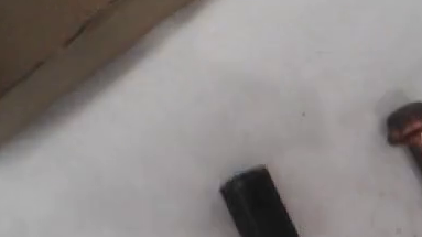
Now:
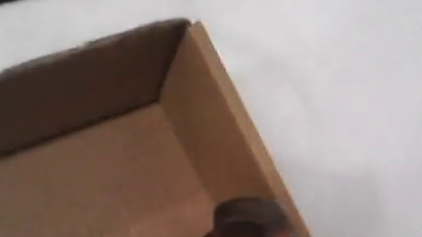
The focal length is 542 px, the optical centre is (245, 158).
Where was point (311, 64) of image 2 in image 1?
out of view
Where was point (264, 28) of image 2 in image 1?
out of view
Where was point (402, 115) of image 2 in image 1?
out of view
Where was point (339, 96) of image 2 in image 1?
out of view
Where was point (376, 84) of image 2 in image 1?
out of view
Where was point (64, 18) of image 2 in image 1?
out of view
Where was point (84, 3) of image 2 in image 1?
out of view
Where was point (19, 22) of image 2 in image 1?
out of view
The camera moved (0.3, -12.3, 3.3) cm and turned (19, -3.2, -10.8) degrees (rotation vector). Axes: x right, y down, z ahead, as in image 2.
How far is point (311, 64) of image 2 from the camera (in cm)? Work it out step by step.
In image 1: out of view, so can't triangulate
Depth by eye ≈ 23.6 cm
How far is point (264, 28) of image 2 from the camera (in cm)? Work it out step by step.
In image 1: out of view, so can't triangulate
Depth by eye ≈ 23.6 cm
